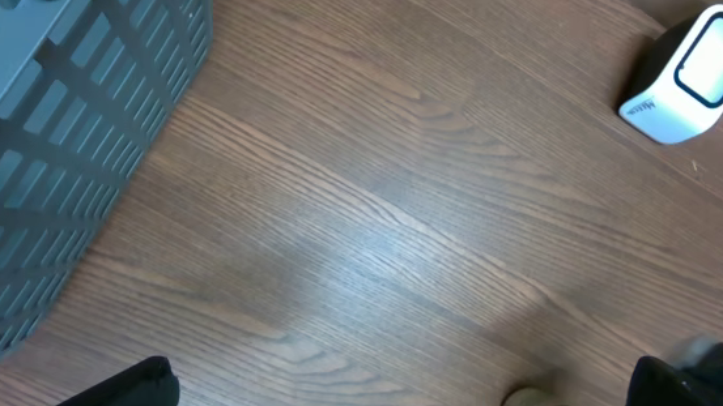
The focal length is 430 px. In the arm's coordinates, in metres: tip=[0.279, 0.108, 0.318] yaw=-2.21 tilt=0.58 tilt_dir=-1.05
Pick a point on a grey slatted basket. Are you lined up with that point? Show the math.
Grey slatted basket: at (59, 133)
Spot straight below the gripper: (295, 289)
Gap right in the image ≈ -0.126 m
Gap up in the image ≈ 0.088 m
Image right, in the arm's axes = (cos(yaw), sin(yaw)) = (cos(-2.21), sin(-2.21)) = (-0.597, -0.803)
Image up, in the arm's axes = (-sin(yaw), cos(yaw)) = (0.803, -0.597)
Move = gap right × image right + gap up × image up = -0.126 × (-0.597, -0.803) + 0.088 × (0.803, -0.597) = (0.146, 0.049) m
Goal = tip + move = (0.279, 0.108) + (0.146, 0.049) = (0.425, 0.157) m
Distance to move = √(0.146² + 0.049²) = 0.154 m
Lined up (within 0.02 m)? 0.154 ≥ 0.02, so no
